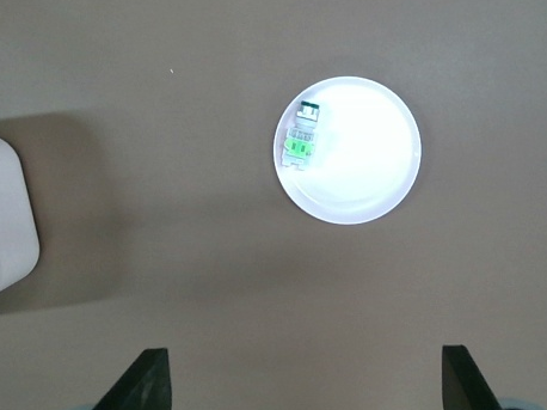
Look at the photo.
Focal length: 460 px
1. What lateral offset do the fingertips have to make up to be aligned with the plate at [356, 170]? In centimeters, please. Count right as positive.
4.0
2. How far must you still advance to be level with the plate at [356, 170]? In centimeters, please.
43.8
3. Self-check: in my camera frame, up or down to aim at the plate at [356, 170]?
up
